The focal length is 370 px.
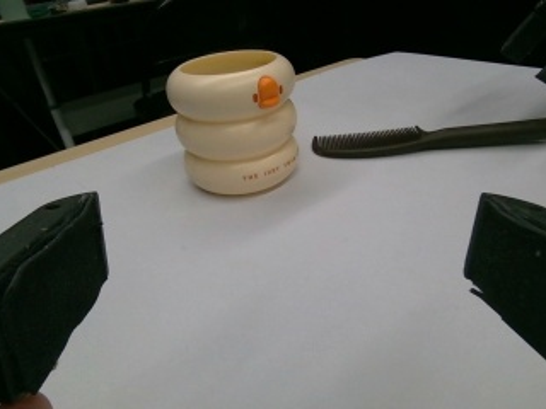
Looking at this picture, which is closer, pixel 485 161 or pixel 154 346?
pixel 154 346

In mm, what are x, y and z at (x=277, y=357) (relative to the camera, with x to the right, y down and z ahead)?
(2, 76, 184)

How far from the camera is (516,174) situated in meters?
0.31

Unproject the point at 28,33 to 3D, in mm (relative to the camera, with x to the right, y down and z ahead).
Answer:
(-597, -418, 875)

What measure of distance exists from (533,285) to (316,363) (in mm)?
125

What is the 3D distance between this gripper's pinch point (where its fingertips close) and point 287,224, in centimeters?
16.5

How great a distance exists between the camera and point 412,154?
355 mm

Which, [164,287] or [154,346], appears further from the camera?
[164,287]

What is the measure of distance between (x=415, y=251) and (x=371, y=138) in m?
0.15

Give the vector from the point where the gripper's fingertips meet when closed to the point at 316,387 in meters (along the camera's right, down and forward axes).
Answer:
(0.014, 0.082, 0.058)

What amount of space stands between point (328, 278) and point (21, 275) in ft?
0.61

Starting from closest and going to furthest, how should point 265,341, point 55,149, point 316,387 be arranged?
point 316,387 → point 265,341 → point 55,149

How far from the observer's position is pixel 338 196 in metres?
0.30

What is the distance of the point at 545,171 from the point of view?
31.4cm

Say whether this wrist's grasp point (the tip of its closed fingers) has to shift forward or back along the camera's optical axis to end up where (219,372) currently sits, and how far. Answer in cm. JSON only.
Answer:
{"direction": "forward", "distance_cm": 6.7}

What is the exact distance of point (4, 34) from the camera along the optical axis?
85.2cm

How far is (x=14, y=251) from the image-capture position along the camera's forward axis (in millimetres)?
61

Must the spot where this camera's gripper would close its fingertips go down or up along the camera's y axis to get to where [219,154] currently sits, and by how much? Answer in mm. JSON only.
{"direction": "up", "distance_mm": 41}

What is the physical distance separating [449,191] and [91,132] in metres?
1.58

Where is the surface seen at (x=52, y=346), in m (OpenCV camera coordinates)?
(-0.041, 0.027, 0.067)

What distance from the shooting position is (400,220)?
27.0 cm

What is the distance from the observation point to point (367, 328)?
19.5cm

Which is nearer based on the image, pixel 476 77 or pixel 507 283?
pixel 507 283

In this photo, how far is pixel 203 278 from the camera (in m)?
0.23

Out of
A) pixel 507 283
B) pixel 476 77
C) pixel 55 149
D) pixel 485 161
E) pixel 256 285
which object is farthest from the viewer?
pixel 55 149

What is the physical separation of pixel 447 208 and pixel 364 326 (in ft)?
0.43

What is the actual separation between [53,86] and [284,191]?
1.46m
